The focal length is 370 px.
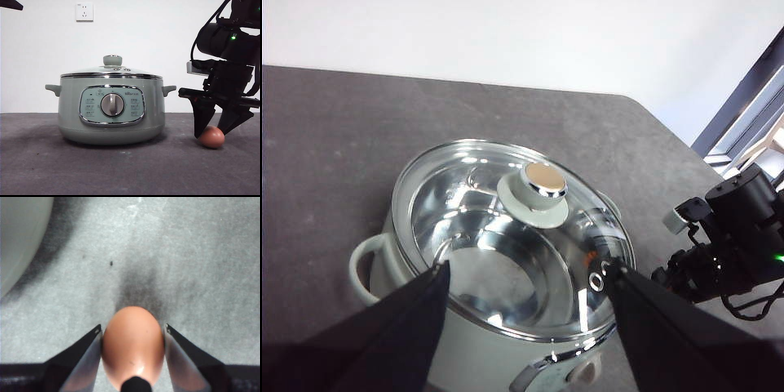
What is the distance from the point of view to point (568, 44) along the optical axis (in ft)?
2.850

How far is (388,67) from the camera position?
2.269 ft

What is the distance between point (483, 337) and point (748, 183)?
0.303m

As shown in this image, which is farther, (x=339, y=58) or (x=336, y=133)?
(x=339, y=58)

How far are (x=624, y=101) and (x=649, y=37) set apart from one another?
0.590 ft

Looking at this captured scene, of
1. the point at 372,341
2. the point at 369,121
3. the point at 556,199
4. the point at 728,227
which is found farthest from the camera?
the point at 369,121

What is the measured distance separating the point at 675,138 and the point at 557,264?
749 mm

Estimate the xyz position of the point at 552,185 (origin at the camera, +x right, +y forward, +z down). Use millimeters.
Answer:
(20, 313, -9)

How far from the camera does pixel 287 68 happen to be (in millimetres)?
606

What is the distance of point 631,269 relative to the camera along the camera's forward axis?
121 millimetres

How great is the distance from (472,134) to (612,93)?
57.4cm

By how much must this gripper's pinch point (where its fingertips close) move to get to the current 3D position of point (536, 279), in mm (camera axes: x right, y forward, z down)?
(8, 318, 74)

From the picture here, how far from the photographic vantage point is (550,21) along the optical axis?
31.26 inches

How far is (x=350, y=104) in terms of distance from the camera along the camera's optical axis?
60.2 cm

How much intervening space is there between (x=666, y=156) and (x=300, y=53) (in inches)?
31.17

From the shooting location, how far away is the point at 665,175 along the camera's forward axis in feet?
2.774

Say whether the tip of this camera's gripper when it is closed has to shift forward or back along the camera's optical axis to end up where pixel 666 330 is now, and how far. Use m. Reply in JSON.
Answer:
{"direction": "back", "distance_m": 0.043}

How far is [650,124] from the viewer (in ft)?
3.389

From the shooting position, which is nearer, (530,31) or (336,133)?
(336,133)

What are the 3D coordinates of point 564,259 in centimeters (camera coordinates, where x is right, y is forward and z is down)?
(4.1, 42.4, 7.3)

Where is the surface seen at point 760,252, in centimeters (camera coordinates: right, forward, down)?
(23.9, 38.5, 5.8)

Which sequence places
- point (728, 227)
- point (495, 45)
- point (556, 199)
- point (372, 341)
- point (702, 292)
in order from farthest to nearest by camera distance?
point (495, 45) → point (702, 292) → point (728, 227) → point (556, 199) → point (372, 341)

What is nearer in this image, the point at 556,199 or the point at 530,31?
the point at 556,199

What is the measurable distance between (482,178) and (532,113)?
1.440 feet

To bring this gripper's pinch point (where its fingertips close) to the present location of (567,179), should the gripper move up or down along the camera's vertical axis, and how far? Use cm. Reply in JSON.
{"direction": "up", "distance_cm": 4.7}

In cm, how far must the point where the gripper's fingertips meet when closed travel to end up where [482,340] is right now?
15.8

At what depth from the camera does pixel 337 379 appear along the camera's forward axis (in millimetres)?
68
